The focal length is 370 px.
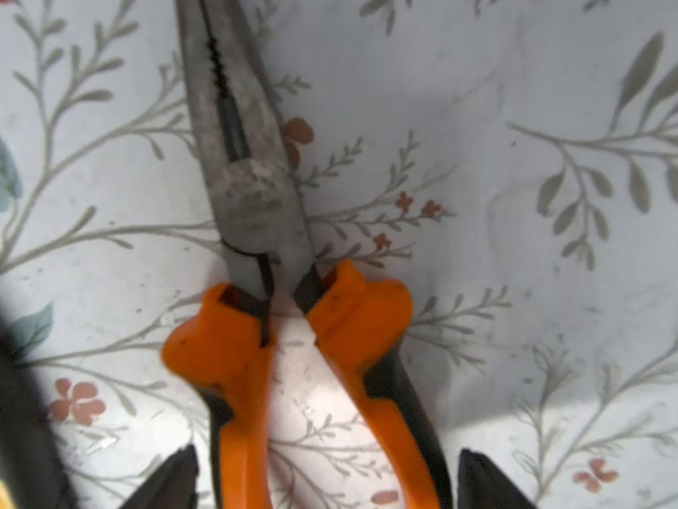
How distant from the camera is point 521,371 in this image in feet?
0.332

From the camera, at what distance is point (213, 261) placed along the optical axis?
0.303 ft

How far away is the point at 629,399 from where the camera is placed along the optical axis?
0.340ft

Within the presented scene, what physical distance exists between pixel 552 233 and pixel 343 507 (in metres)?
0.097

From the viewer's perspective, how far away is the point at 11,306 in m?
0.096

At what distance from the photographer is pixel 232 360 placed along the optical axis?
3.11 inches

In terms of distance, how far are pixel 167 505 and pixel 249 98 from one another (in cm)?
7.6

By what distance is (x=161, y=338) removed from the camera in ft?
0.323

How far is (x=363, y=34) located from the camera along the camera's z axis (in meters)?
0.078

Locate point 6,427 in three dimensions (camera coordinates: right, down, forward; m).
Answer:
(-0.085, 0.041, 0.093)

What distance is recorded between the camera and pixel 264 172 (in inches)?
2.72

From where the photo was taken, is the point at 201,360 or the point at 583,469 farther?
the point at 583,469

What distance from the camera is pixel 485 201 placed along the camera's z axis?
88 millimetres

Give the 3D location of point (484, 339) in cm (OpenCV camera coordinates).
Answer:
(3.8, 2.1, 9.9)

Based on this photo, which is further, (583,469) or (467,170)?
(583,469)

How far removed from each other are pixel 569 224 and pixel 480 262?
22 millimetres

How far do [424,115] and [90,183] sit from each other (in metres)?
0.078

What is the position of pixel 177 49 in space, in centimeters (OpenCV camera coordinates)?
(-3.4, -4.0, 7.9)

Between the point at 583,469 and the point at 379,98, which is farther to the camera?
the point at 583,469

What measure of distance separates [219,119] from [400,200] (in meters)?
0.043

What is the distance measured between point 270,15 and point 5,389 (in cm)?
10.7
